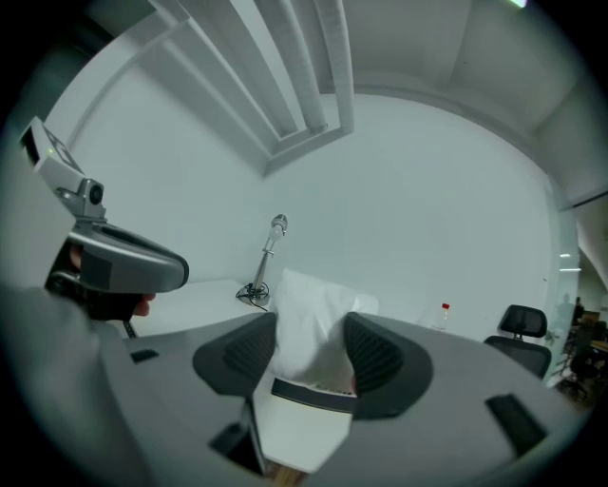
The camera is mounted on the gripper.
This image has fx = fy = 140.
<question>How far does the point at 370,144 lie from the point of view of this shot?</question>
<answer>~738 mm.</answer>
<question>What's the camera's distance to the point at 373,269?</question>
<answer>~643 mm.</answer>
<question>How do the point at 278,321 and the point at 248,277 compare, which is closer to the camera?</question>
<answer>The point at 278,321.</answer>
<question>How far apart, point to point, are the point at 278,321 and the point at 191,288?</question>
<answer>~650 mm.</answer>
